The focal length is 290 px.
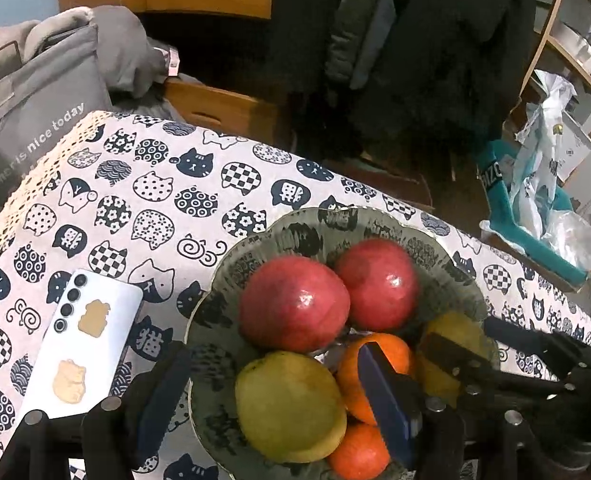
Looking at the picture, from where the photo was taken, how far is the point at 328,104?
521 mm

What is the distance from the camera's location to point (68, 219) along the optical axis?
0.743ft

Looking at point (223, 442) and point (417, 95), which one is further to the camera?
point (417, 95)

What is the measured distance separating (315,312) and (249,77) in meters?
0.696

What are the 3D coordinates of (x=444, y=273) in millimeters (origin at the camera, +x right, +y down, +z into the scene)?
(137, 28, 242)

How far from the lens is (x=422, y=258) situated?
0.257 metres

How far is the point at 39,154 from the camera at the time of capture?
243 mm

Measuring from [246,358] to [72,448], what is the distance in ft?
0.531

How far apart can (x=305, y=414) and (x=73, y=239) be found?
9.88 inches

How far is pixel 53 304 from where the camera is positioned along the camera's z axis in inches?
7.30

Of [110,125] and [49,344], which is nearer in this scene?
[49,344]

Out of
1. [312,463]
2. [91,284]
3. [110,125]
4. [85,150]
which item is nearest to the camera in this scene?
[312,463]

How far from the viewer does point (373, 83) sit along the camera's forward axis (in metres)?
0.405

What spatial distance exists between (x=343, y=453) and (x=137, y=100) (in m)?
0.747

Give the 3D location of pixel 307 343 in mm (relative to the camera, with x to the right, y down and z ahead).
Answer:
(8, 65, 175)

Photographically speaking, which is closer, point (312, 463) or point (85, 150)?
point (312, 463)

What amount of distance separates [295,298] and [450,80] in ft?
1.727

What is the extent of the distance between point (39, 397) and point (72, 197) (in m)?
0.200

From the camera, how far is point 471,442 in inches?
2.28

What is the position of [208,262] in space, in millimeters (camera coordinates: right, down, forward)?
(-75, 19, 245)

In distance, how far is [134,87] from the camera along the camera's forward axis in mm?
494

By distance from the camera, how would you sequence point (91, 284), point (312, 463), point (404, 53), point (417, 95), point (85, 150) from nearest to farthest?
point (312, 463)
point (91, 284)
point (85, 150)
point (404, 53)
point (417, 95)

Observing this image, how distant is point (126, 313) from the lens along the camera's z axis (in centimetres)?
19.8
